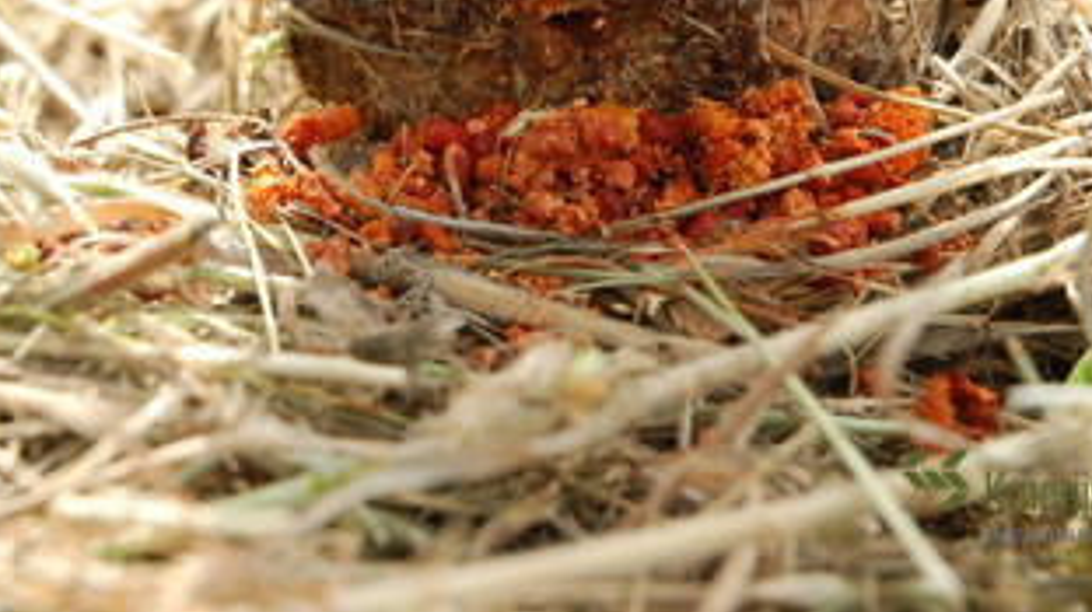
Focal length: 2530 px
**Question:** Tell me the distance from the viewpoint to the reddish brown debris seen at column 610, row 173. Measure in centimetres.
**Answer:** ~35.4 cm

